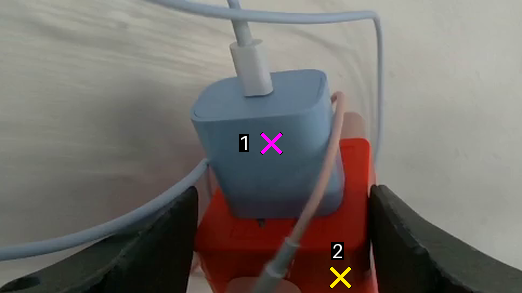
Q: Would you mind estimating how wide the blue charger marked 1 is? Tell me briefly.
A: It's about 37 mm across.
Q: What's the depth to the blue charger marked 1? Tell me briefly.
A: It's about 121 mm away.
